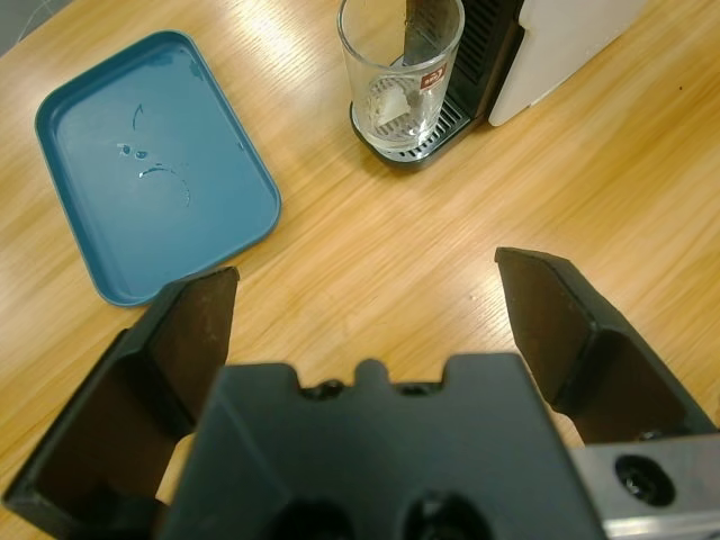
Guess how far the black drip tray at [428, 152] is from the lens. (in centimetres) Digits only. 26.5
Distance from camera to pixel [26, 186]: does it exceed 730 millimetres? No
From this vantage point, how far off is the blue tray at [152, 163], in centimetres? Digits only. 30.0
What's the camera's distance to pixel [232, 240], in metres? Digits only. 0.285
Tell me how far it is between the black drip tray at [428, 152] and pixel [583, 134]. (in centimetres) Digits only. 14.2
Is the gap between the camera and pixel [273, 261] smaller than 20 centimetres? No
